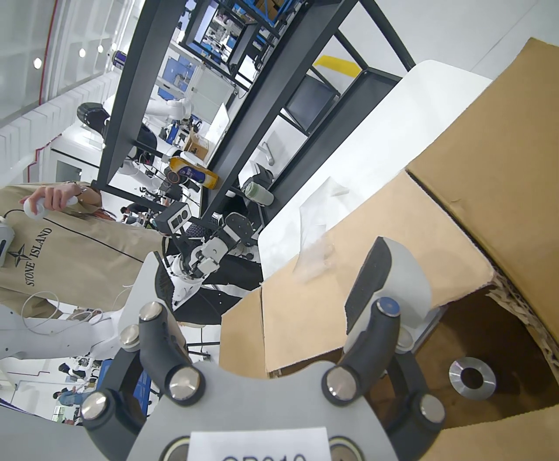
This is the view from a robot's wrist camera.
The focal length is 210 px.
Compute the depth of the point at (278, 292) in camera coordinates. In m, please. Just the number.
0.276
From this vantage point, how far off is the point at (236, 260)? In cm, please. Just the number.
100.9
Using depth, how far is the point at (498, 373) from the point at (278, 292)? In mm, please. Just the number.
239
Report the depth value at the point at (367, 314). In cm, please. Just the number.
7.3
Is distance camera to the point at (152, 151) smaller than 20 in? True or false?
false
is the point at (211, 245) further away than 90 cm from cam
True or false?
false
